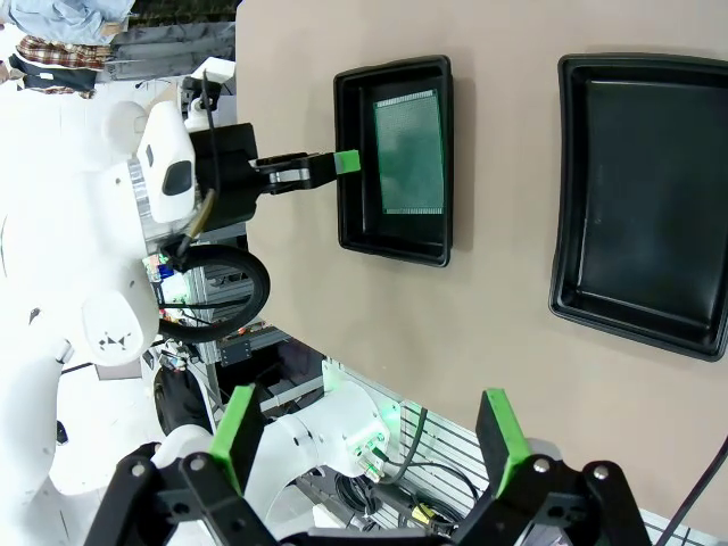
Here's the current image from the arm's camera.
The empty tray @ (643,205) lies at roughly 23.7 centimeters from the camera.
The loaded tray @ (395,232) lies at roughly 43.3 centimeters from the camera.
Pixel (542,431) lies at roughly 34.3 centimeters from the camera.
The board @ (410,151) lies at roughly 39.1 centimeters from the camera.
